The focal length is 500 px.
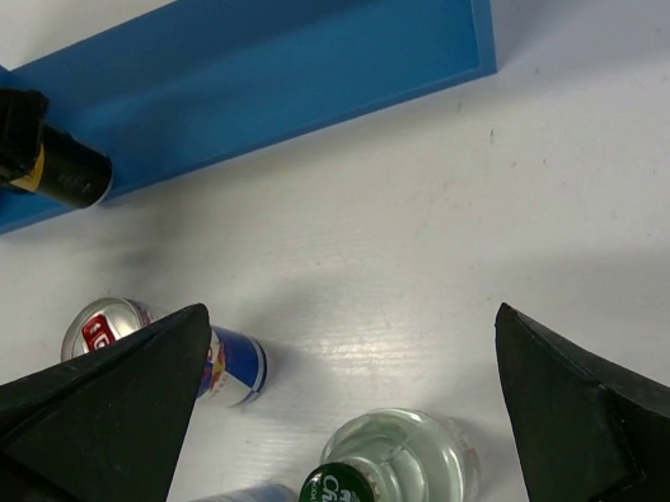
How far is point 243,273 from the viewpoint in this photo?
1.317ft

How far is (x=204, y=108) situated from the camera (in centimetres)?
46.1

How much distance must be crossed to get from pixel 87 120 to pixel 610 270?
490mm

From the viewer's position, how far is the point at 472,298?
0.331 meters

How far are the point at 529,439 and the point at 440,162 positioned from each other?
28.1cm

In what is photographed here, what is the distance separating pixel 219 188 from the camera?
437 millimetres

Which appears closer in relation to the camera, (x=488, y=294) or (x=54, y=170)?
(x=488, y=294)

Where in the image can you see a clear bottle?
[390,477]

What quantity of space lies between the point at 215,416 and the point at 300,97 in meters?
0.264

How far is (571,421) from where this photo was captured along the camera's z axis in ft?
0.290

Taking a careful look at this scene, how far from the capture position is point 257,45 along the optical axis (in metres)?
0.463

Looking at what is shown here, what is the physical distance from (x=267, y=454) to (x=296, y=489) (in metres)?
0.032

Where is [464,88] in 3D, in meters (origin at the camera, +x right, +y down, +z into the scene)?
(0.100, -0.126, 0.382)

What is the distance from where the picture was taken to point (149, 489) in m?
0.113

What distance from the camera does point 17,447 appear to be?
0.240 feet

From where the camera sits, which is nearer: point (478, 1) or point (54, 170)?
point (478, 1)

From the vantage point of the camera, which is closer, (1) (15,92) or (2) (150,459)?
(2) (150,459)

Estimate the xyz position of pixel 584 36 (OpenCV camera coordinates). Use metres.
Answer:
(0.185, -0.160, 0.360)
